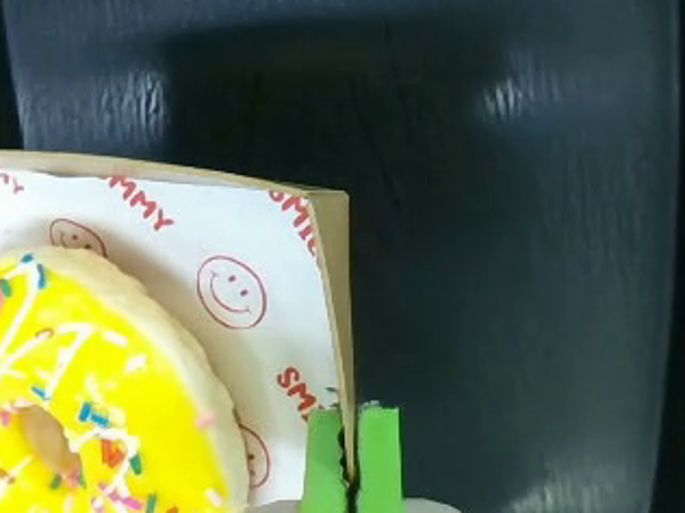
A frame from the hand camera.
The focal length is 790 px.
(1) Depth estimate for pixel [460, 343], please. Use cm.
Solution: 30.2 cm
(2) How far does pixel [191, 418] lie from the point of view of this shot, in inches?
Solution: 6.4 in
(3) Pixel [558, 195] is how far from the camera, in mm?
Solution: 279 mm
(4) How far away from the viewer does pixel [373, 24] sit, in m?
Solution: 0.265 m
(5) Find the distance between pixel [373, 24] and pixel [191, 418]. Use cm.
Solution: 16.0 cm
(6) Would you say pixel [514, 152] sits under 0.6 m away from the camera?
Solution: Yes
